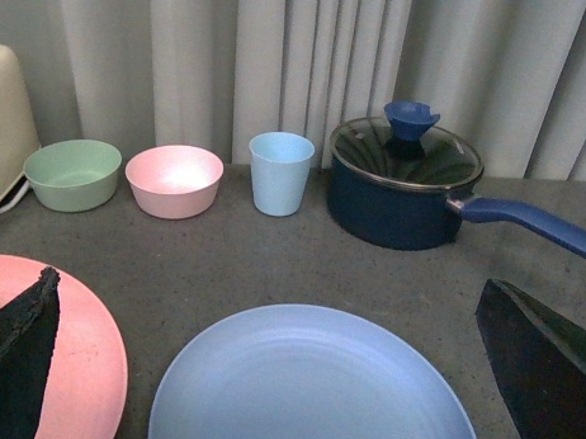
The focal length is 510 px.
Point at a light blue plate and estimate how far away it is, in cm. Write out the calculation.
Pixel: (283, 390)
Endpoints: (157, 391), (452, 391)
Span in the image = 452 - 157 = 295 px
True span ~ 21.5 cm
Depth = focal length * true span / span in the image = 510 * 21.5 / 295 = 37.2 cm
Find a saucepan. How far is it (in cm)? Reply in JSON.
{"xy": [405, 176], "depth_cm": 51.8}
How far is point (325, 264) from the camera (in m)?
0.530
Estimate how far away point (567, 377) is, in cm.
7.8
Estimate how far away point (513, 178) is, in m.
0.703
